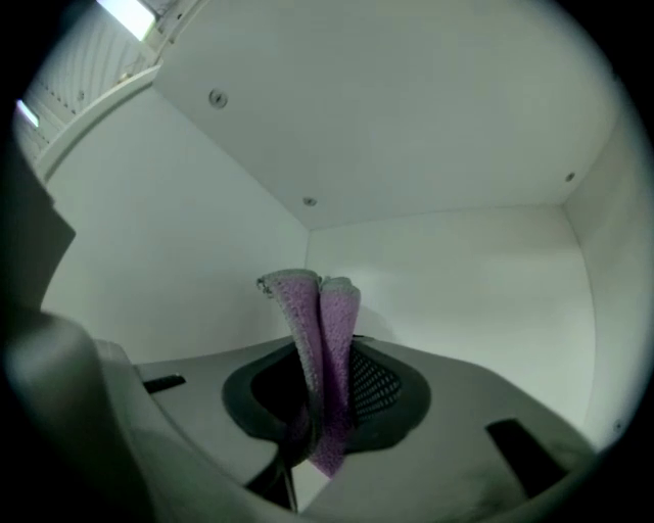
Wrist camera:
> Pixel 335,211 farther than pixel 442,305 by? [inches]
2.6 inches
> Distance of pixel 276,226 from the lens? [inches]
6.7 inches
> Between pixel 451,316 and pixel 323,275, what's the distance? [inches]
5.8 inches
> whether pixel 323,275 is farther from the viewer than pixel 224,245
Yes
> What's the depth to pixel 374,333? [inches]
5.6 inches
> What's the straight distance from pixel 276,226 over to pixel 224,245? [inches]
2.7 inches
